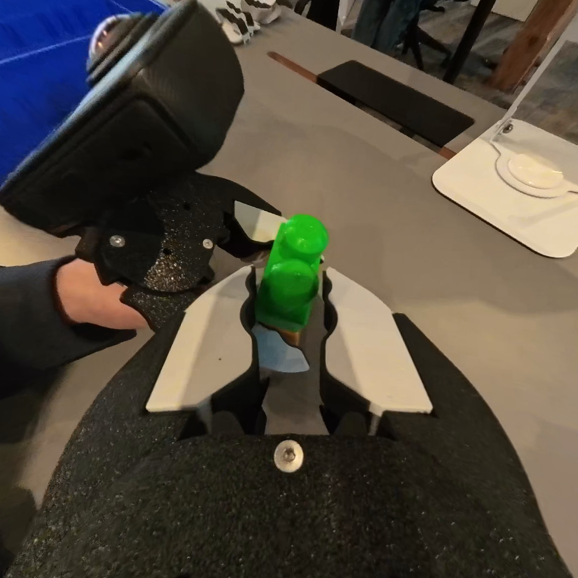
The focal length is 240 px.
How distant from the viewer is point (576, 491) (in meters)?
0.17

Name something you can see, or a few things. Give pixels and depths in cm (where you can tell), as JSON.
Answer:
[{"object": "table", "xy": [391, 281], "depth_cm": 24.4}, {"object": "flat mat", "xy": [397, 103], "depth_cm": 38.9}, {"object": "brownish block", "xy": [292, 335]}, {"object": "flat stand", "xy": [500, 219], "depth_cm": 27.8}]

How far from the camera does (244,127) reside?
0.35m

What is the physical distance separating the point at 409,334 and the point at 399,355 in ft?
0.04

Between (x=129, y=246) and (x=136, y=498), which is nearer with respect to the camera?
(x=136, y=498)

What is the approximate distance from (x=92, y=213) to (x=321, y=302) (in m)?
0.18

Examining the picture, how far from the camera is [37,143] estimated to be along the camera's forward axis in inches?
10.74

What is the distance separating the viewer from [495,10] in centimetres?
239.7

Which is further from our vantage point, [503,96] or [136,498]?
[503,96]

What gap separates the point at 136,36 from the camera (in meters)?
0.06

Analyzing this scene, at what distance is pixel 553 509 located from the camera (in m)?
0.17

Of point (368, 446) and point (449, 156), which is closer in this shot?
point (368, 446)

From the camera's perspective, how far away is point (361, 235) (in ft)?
0.89

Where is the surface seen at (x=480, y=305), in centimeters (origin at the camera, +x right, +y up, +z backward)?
(18.5, -1.6, -23.4)

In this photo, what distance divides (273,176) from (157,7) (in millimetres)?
247

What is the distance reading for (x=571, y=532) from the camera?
16.1 centimetres

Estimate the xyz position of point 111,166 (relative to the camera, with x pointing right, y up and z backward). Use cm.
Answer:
(-5.0, 3.5, -6.9)

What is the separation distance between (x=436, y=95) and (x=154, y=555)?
1.901 ft
